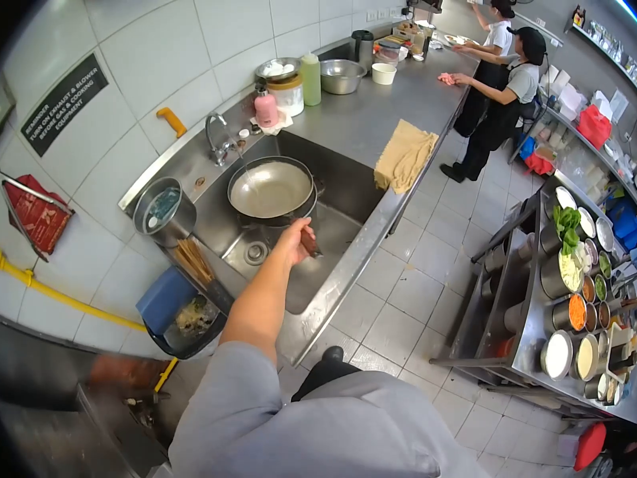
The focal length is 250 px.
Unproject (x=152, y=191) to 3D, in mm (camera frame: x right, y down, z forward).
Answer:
(-540, -153, 653)

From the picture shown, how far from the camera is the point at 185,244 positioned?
62.8cm

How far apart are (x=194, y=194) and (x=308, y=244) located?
478 mm

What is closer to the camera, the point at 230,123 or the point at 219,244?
the point at 230,123

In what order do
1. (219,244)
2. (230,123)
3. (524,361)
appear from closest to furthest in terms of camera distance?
(524,361) → (230,123) → (219,244)

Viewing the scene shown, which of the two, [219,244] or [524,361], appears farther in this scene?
[219,244]

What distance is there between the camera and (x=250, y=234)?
1.042 metres

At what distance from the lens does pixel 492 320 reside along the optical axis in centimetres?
87.7

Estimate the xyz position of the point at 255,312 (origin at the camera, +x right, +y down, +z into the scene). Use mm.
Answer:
(-108, 124, 394)

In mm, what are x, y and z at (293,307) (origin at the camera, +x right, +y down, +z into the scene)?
(-103, 273, 961)

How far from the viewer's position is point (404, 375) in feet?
4.175

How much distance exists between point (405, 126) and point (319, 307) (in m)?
0.780

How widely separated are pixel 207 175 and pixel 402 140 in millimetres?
737

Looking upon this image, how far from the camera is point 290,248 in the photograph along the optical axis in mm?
576

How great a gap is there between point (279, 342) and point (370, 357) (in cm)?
98.8

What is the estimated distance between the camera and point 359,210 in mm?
1093

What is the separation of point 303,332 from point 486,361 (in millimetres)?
804

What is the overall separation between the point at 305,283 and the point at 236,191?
494 millimetres

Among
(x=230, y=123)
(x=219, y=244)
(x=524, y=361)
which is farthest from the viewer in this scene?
(x=219, y=244)

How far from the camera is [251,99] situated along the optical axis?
833 mm

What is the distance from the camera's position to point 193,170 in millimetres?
788

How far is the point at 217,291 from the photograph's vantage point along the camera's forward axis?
1.907ft
